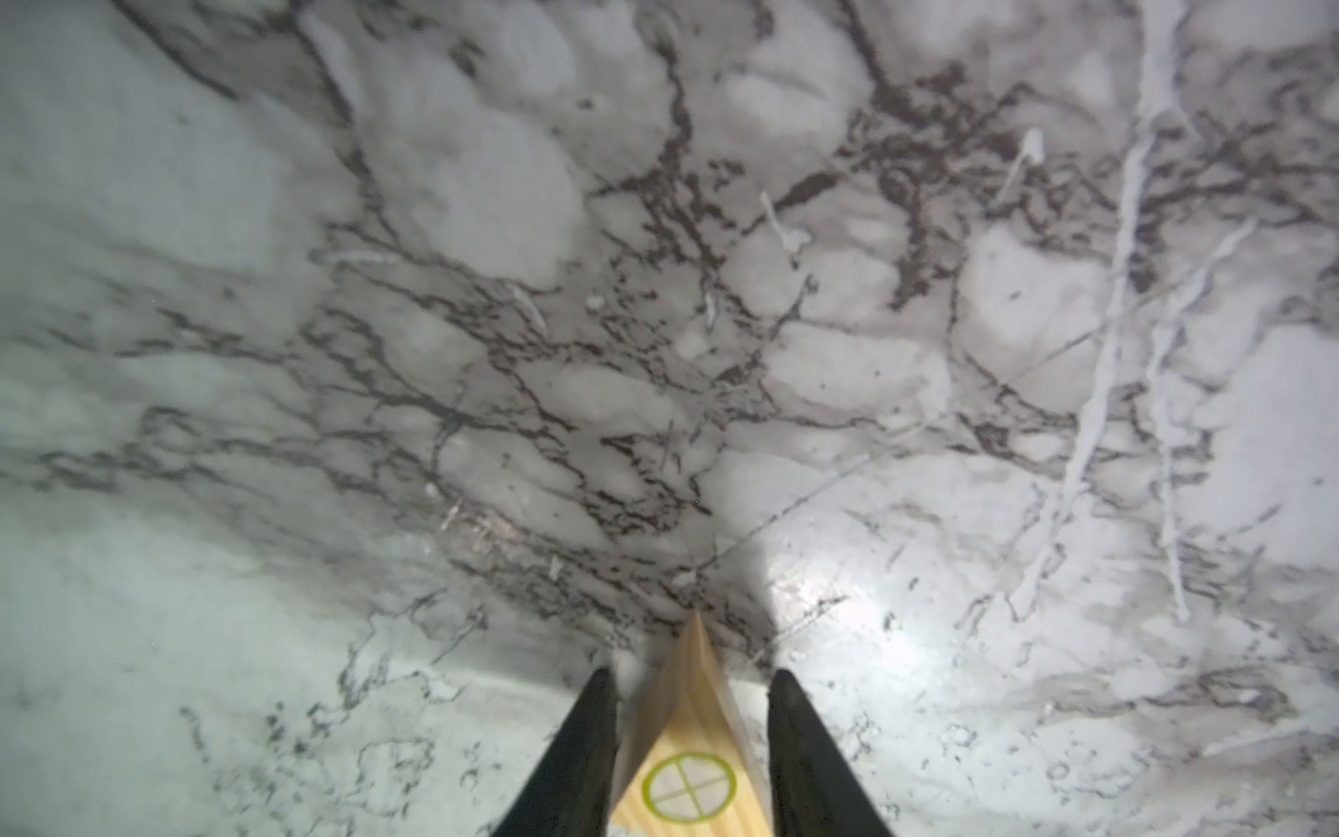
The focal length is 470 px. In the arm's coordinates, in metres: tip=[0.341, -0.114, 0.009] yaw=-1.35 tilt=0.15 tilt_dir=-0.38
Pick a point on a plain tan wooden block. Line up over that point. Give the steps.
Plain tan wooden block: pixel (689, 724)
Where the gripper would land: (685, 700)
Gap right in the picture ~ 0.000 m
Gap up in the picture ~ 0.008 m (measured in the arm's xy plane; from this camera angle, the point appears below the landing spot)
Picture right, in the arm's axes = (cos(yaw), sin(yaw)) = (cos(-1.35), sin(-1.35)) = (0.219, -0.976)
Picture up, in the arm's axes = (-sin(yaw), cos(yaw)) = (0.976, 0.219)
Move = gap right * picture right + gap up * picture up = 0.000 * (0.219, -0.976) + 0.008 * (0.976, 0.219) = (0.008, 0.002) m
Target = tip + move = (0.341, -0.114) + (0.008, 0.002) = (0.349, -0.112) m
Length of the move = sqrt(0.008**2 + 0.002**2) = 0.008 m
Lined up already (within 0.02 m)? 0.008 < 0.02, so yes
